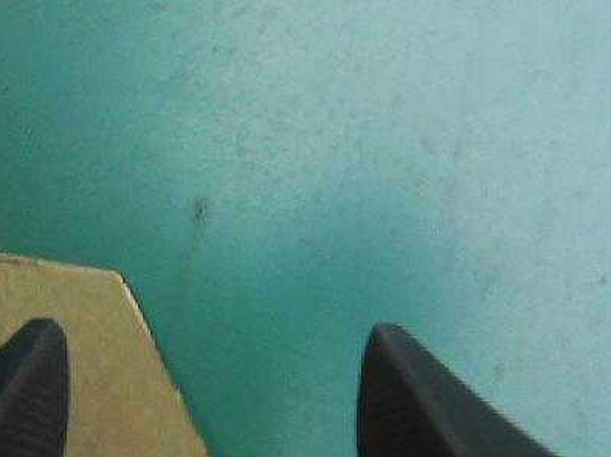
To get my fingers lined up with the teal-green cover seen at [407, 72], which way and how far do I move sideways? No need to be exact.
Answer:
67mm to the right.
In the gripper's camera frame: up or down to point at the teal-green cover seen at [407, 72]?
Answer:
Up.
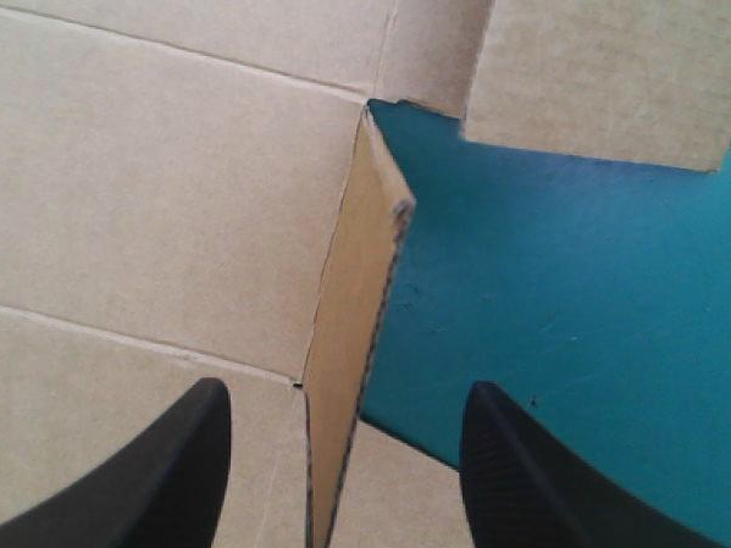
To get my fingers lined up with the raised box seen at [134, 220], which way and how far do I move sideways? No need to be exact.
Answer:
69mm to the left.
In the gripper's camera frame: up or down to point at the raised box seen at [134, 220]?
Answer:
Up.
